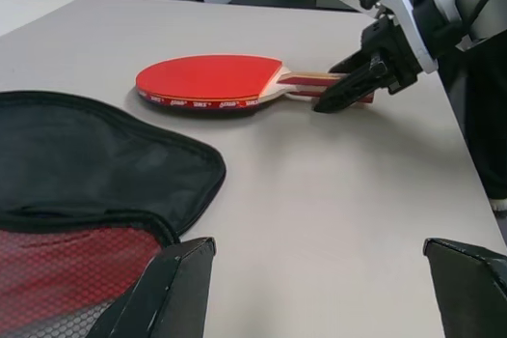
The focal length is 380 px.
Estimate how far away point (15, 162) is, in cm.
30.4
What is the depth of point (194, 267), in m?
0.085
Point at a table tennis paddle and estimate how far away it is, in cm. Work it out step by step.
Position in the image: (220, 81)
Edges: (136, 82), (335, 82)
Span in pixels = 335 - 136 = 199 px
True span ≈ 20.8 cm
Depth = focal length · true span / span in pixels = 380 · 20.8 / 199 = 39.7 cm
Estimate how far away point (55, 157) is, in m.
0.312
